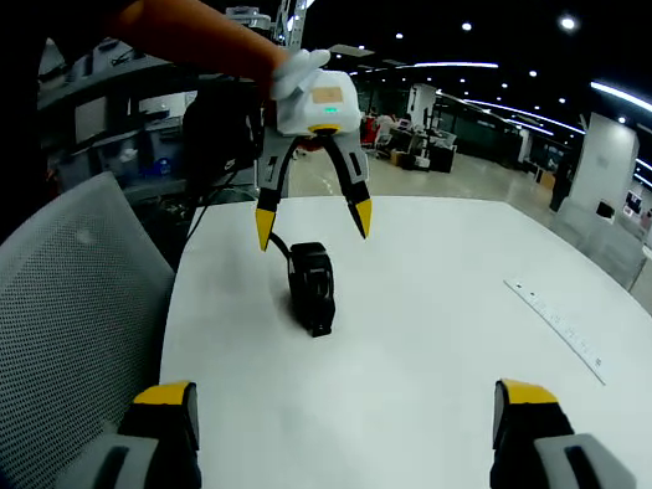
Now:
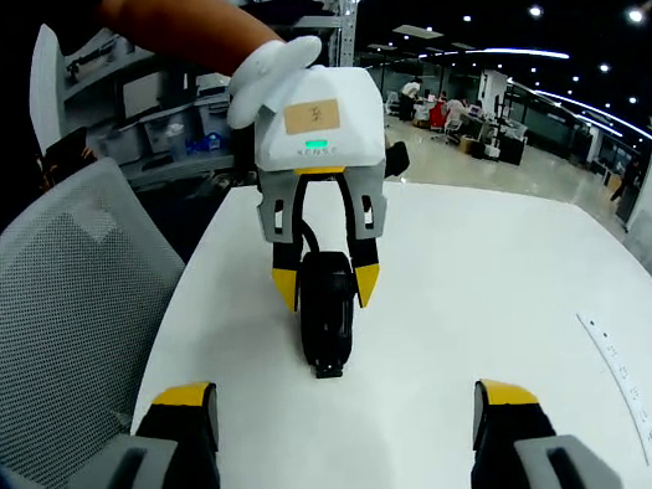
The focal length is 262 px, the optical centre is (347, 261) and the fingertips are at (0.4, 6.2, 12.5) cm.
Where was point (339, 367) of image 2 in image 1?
[328, 327]
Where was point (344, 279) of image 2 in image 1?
[324, 259]
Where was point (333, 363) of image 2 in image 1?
[323, 324]
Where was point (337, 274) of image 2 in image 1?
[318, 255]
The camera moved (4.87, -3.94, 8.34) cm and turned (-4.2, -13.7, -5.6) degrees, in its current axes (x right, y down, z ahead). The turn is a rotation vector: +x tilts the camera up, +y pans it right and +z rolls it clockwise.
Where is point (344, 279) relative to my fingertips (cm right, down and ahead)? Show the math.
In image 1: (324, 259)
Lens distortion: small
Corrected for the turn = (324, 259) rotated by (4.2, 13.7, 5.6) degrees = (388, 240)
Shift in x = 388 − 344 = 44 px
Pixels from centre = 388 − 347 = 41 px
Depth = (focal length × move right − pixels from centre × move ahead) / shift = (262 × 4.87 − 41 × 8.34) / 44 = (1275.94 − 341.94) / 44 = 934 / 44 = 21.2 cm
Right of the camera = (x − centre x) × depth / focal length = (344 − 347) × 21.2 / 262 = -0.2 cm
Down from the camera = (y − centre y) × depth / focal length = (279 − 261) × 21.2 / 262 = 1.5 cm
Offset = (right, down, depth) − fingertips = (-0.2, 1.5, 21.2) − (0.4, 6.2, 12.5) = (-0.6, -4.7, 8.7) cm
If I closed now, would that point be between the fingertips? no
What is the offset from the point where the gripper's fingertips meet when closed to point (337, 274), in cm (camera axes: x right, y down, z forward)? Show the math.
In image 1: (318, 255)
Lens distortion: small
Corrected for the turn = (318, 255) rotated by (4.2, 13.7, 5.6) degrees = (383, 236)
Shift in x = 383 − 337 = 46 px
Pixels from centre = 383 − 347 = 36 px
Depth = (focal length × move right − pixels from centre × move ahead) / shift = (262 × 4.87 − 36 × 8.34) / 46 = (1275.94 − 300.24) / 46 = 975.7 / 46 = 21.2 cm
Right of the camera = (x − centre x) × depth / focal length = (337 − 347) × 21.2 / 262 = -0.8 cm
Down from the camera = (y − centre y) × depth / focal length = (274 − 261) × 21.2 / 262 = 1.1 cm
Offset = (right, down, depth) − fingertips = (-0.8, 1.1, 21.2) − (0.4, 6.2, 12.5) = (-1.2, -5.1, 8.7) cm
If I closed now, would that point be between the fingertips? no
